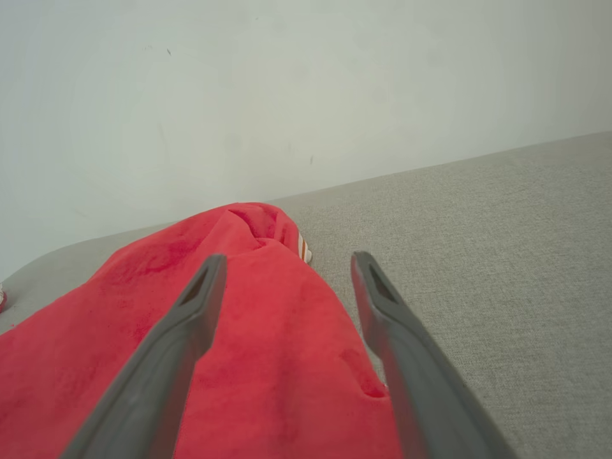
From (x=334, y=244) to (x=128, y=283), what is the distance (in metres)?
0.20

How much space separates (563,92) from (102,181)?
889mm

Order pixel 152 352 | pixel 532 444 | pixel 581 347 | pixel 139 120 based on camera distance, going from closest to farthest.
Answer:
pixel 152 352 < pixel 532 444 < pixel 581 347 < pixel 139 120

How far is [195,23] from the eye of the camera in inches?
20.85

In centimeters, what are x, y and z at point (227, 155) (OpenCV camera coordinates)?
(-15.5, -14.5, 62.7)

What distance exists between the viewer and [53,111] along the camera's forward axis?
2.085 feet

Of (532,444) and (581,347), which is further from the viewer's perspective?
(581,347)

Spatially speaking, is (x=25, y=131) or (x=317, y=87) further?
(x=25, y=131)

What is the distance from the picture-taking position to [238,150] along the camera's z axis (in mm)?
619

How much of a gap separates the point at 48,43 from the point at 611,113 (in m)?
0.98

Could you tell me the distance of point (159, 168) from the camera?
2.166 ft

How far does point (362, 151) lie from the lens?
58.4 centimetres

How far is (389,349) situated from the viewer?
7.5 cm

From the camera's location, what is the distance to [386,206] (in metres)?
0.34

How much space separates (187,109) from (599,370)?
653 millimetres

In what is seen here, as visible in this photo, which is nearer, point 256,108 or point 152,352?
point 152,352

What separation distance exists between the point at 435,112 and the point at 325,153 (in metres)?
0.20

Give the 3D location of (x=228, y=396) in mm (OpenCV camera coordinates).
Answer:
(-41, 90, 159)

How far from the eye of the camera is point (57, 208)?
2.462 ft

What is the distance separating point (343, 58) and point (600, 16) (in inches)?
14.47

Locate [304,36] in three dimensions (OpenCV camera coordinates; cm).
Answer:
(-0.2, -30.7, 51.6)

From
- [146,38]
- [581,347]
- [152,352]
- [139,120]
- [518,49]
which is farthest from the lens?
[139,120]

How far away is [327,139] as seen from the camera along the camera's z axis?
0.58 metres
